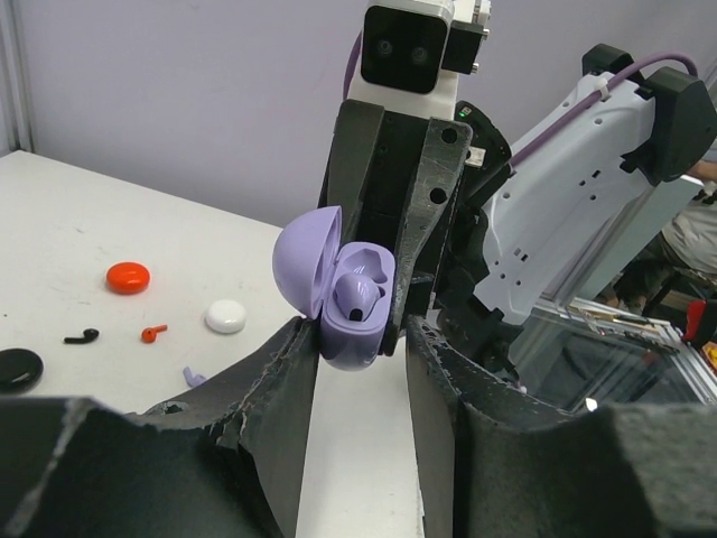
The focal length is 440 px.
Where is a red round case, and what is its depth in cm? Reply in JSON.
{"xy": [127, 277], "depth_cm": 53.8}
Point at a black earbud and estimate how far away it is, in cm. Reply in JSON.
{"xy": [86, 336], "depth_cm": 46.9}
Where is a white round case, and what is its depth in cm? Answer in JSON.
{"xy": [225, 317], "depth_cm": 54.4}
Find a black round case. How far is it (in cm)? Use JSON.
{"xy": [14, 368], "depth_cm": 40.5}
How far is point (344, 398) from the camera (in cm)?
51.1
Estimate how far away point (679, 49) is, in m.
0.602
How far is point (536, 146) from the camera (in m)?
0.367
